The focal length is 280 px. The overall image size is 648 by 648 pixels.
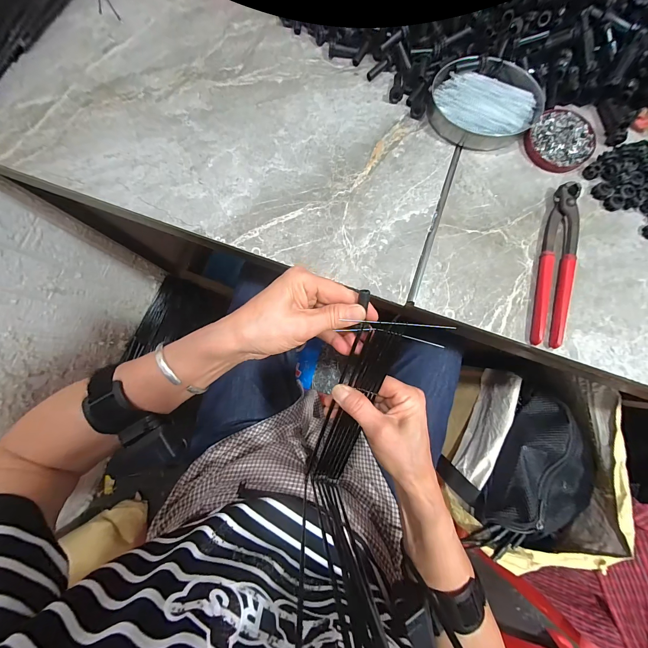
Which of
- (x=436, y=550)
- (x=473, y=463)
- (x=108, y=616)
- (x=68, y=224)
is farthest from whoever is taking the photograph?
(x=68, y=224)

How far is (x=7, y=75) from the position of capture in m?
0.37

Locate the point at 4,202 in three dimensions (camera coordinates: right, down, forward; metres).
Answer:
(-0.548, -0.207, 0.482)

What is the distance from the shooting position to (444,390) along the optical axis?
0.44 m

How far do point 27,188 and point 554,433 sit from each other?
1009mm

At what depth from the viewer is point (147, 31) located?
384mm

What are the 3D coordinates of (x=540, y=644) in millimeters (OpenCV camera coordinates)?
(670, 992, 871)

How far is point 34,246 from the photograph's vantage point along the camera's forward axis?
21.81 inches

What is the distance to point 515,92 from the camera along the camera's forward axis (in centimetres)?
35.9

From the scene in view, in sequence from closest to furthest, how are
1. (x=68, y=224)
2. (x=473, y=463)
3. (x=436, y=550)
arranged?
(x=436, y=550), (x=473, y=463), (x=68, y=224)

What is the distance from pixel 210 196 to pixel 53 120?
0.746ft

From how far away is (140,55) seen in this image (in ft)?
1.24

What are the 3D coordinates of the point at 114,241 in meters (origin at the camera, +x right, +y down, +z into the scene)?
(-0.532, -0.209, 0.714)

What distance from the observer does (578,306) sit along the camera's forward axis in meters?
0.33

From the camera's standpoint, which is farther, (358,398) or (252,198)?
(252,198)

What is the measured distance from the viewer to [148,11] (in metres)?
0.39

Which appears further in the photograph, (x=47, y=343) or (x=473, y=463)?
(x=47, y=343)

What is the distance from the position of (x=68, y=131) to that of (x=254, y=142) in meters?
0.24

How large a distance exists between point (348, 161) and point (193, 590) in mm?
443

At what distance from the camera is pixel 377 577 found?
0.988 feet

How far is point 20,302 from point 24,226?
15.2 centimetres

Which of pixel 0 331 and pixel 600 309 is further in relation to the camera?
pixel 0 331

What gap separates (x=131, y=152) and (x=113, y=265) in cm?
49.5
